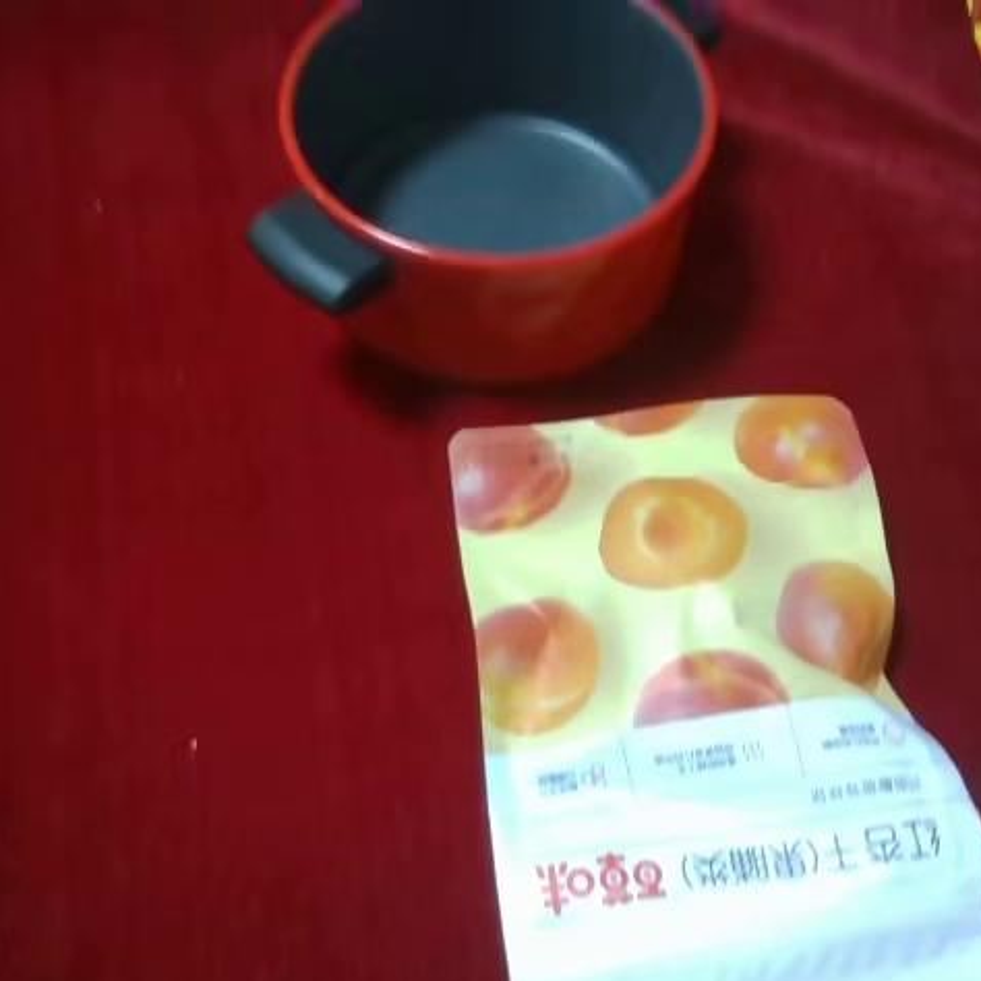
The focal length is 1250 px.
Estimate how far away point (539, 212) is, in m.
0.48
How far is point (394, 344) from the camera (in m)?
0.45
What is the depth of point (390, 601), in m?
0.41
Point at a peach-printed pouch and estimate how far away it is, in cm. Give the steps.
Pixel: (698, 663)
Edges: (482, 738), (892, 692)
Span in the image = sqrt((892 - 482)^2 + (738 - 692)^2) = 413 px
Physical span: about 12.3 cm
Depth = focal length * physical span / span in the image = 1250 * 12.3 / 413 = 37.2 cm
